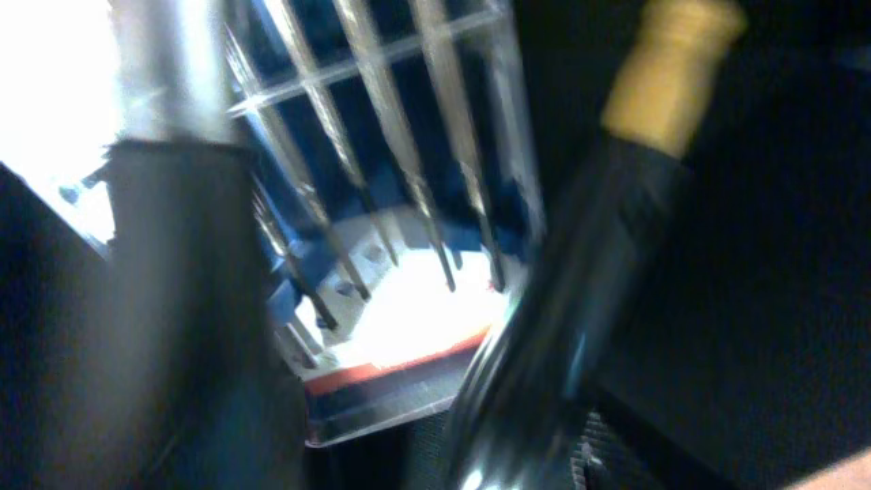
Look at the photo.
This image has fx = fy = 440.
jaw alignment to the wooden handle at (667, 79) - right by 4.1 cm, then up by 6.5 cm
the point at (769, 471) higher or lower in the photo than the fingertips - lower
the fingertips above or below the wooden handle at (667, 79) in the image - below
